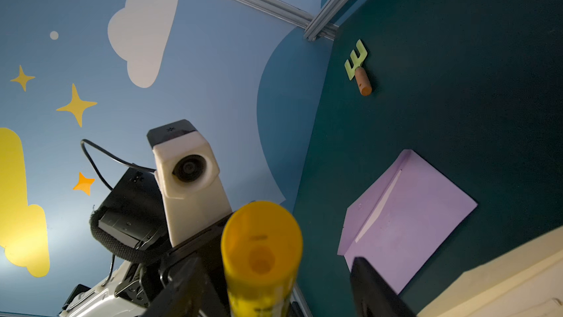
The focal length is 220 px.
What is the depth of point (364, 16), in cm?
56.0
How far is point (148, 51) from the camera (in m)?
0.624
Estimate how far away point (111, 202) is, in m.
0.194
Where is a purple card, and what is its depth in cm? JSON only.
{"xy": [411, 208], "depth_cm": 30.0}
